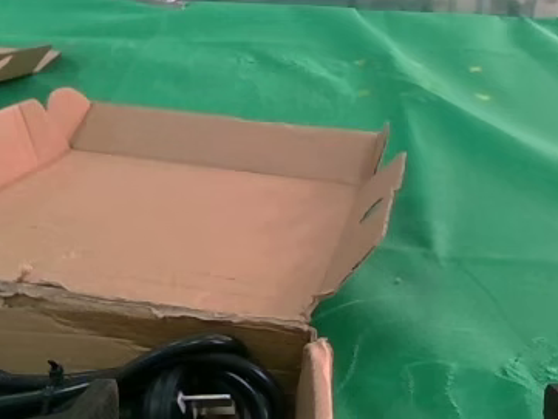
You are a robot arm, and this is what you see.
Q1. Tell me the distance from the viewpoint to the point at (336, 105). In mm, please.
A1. 517 mm

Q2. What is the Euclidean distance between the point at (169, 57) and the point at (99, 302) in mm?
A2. 364 mm

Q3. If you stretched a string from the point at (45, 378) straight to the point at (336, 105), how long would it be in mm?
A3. 331 mm

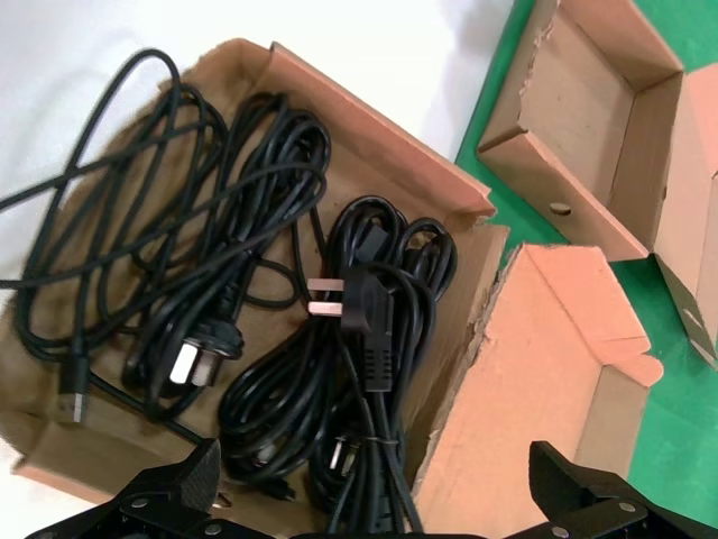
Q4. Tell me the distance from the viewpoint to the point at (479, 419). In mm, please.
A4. 298 mm

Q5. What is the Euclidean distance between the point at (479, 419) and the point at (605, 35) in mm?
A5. 445 mm

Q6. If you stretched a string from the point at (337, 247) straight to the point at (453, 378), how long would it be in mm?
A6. 115 mm

